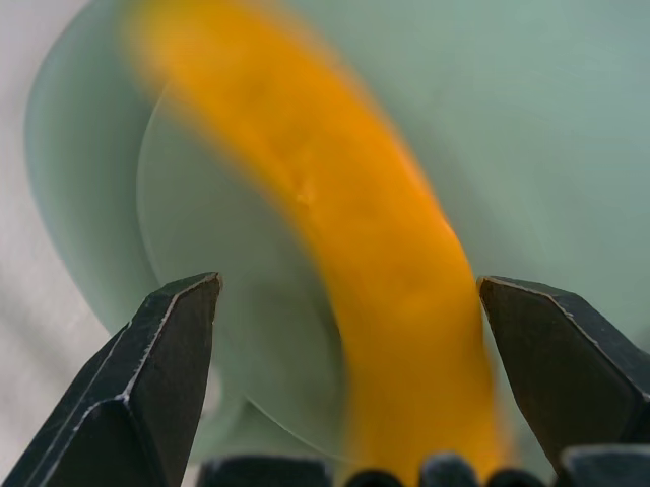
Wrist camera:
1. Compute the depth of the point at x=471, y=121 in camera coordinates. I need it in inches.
About 5.1 in.
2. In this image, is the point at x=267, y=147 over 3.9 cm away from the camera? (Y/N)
Y.
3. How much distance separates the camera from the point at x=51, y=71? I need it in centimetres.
About 11.8 cm.
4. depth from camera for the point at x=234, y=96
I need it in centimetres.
About 9.3 cm.
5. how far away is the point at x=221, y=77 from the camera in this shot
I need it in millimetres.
About 92 mm.
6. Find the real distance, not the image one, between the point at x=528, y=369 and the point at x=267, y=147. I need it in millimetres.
About 75 mm.
